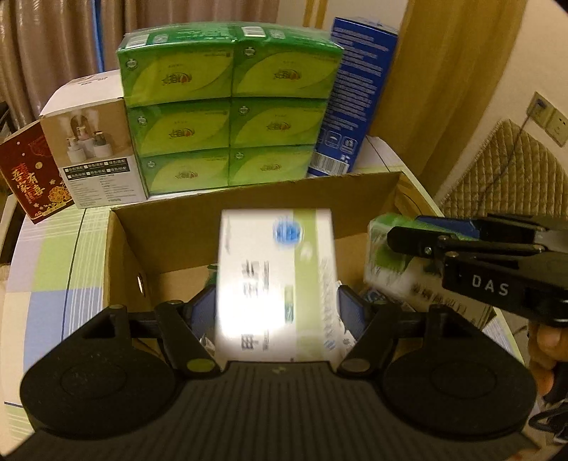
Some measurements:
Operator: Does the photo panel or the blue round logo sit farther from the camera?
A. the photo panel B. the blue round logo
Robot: A
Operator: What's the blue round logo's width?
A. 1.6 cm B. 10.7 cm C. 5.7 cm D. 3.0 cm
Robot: A
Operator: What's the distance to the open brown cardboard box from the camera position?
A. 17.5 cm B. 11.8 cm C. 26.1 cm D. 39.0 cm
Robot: C
